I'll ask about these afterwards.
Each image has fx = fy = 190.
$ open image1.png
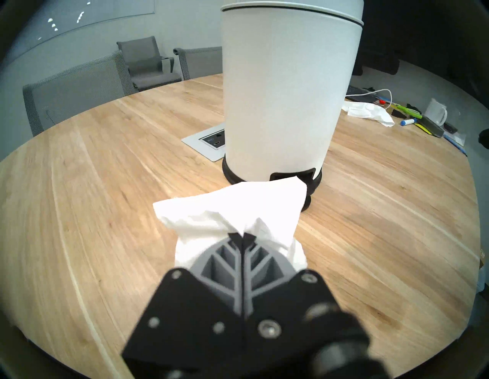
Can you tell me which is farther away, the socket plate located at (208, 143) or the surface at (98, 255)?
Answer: the socket plate located at (208, 143)
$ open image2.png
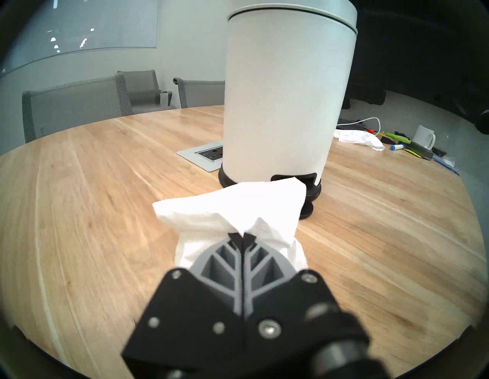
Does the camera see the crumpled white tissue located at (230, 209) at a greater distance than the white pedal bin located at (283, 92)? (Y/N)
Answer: N
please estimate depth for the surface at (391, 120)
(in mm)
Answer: approximately 830 mm
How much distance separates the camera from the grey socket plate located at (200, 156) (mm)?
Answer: approximately 395 mm
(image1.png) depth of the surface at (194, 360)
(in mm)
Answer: approximately 40 mm
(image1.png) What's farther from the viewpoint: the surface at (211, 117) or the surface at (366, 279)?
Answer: the surface at (211, 117)
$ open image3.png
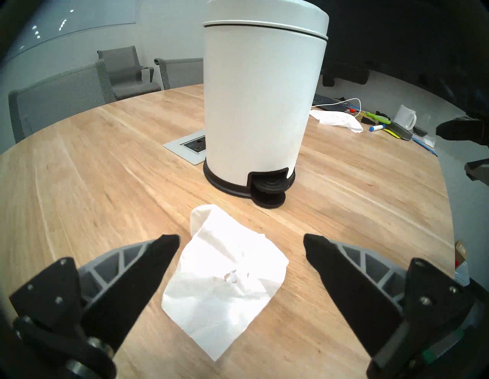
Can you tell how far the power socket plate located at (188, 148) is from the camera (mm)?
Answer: approximately 417 mm
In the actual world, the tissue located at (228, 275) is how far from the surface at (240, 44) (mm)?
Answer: approximately 237 mm
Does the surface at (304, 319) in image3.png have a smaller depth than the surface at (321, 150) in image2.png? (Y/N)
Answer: Y
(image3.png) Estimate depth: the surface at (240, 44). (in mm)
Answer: approximately 184 mm
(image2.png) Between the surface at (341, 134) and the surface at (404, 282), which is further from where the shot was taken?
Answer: the surface at (341, 134)
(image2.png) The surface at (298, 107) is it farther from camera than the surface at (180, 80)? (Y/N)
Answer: N
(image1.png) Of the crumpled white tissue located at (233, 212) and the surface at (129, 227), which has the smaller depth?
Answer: the crumpled white tissue located at (233, 212)
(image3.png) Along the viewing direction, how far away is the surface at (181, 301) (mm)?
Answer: approximately 173 mm
